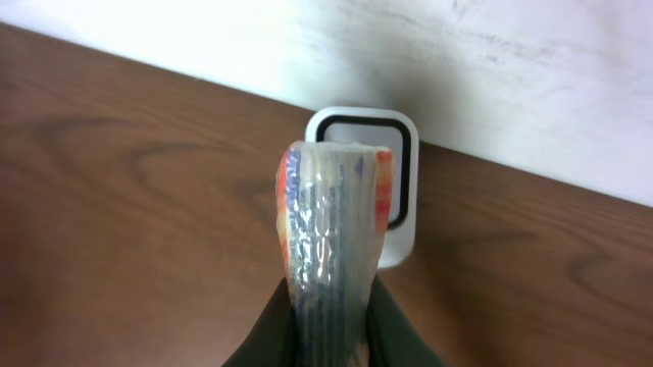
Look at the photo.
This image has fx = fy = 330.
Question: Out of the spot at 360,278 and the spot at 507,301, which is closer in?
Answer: The spot at 360,278

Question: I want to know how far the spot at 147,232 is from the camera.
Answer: About 12 inches

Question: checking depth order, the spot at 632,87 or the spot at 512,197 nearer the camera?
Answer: The spot at 632,87

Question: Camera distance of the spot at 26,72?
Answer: About 13 inches

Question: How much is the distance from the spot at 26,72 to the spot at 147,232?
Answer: About 9 inches

